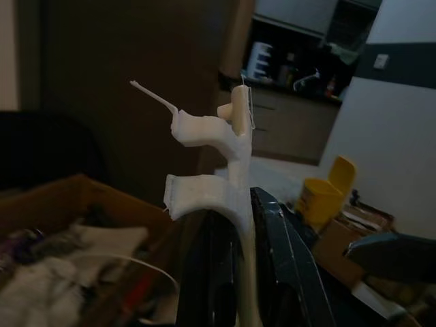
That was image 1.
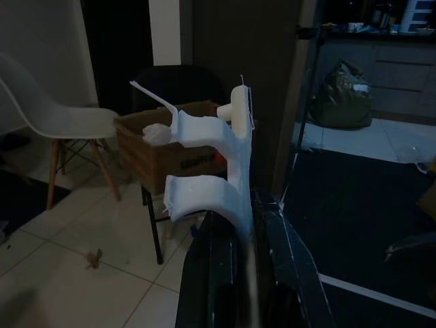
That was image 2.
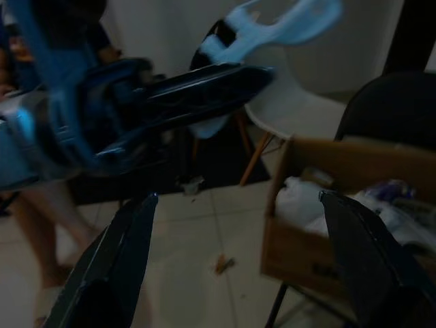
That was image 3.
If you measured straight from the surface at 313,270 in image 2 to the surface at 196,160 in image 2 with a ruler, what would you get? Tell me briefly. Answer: About 827 mm apart.
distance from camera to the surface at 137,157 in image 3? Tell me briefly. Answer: Approximately 153 mm.
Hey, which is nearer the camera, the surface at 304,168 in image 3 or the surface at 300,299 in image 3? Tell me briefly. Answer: Going with the surface at 304,168 in image 3.
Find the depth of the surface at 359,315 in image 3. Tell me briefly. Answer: Maybe 78 mm.
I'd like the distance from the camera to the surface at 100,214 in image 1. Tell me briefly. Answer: Somewhere near 663 mm.
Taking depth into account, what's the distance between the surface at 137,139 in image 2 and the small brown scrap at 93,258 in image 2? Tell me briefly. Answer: Close to 534 mm.
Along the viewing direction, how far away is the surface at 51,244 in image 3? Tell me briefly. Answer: About 930 mm.
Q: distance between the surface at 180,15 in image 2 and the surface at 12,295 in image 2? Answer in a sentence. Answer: I get 1149 mm.
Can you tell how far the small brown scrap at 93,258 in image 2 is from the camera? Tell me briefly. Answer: Around 1054 mm.
